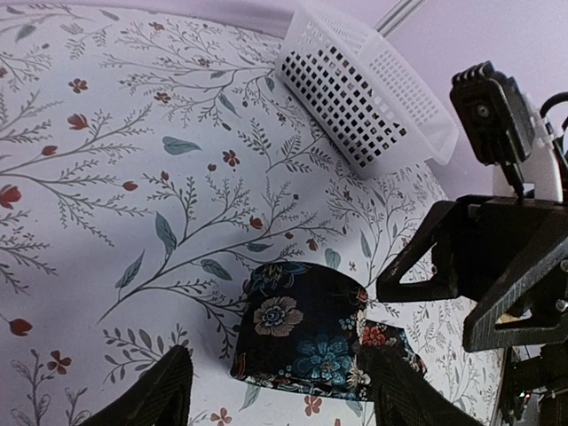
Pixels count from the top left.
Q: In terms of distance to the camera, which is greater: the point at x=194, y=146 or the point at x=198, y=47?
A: The point at x=198, y=47 is the farther one.
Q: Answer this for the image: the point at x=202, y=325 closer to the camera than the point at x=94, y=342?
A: No
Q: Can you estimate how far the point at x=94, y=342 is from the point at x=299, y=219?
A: Just about 18.7cm.
